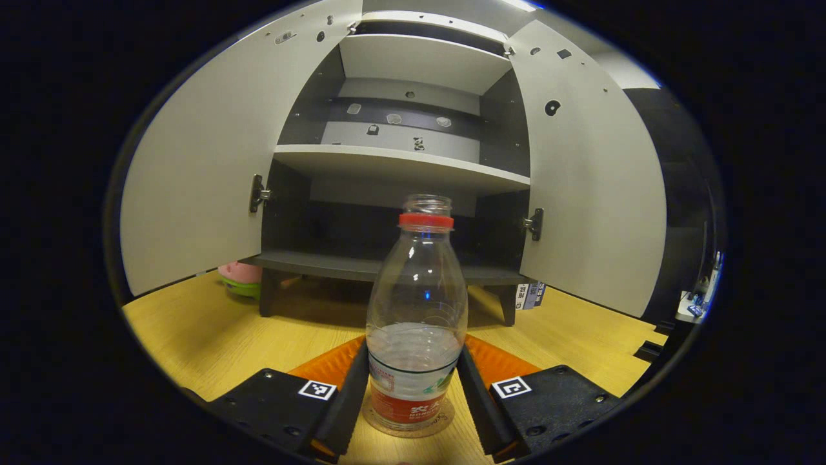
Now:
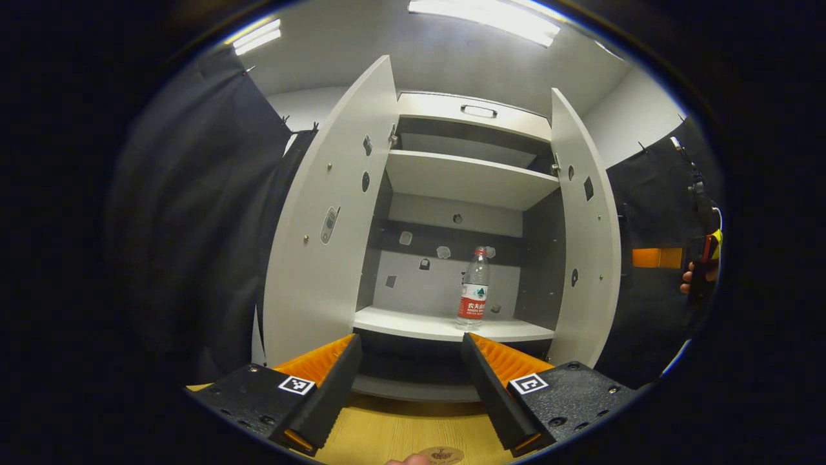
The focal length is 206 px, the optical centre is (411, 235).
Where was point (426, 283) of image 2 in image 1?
hidden
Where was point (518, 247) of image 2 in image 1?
[475, 124]
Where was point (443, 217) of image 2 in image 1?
[395, 93]
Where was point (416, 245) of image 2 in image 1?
[365, 114]
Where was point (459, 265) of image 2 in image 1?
[412, 131]
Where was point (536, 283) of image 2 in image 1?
[498, 148]
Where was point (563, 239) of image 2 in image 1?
[520, 97]
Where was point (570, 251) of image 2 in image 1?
[528, 101]
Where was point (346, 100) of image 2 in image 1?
out of view
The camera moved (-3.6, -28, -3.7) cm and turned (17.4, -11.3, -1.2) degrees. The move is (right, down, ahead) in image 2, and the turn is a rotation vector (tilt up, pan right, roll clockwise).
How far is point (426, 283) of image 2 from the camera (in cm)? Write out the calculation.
In image 1: hidden, so can't triangulate
Estimated depth: about 67.6 cm
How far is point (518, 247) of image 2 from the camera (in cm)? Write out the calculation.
In image 1: (475, 124)
Lens distortion: too large to triangulate
Estimated depth: about 67.5 cm
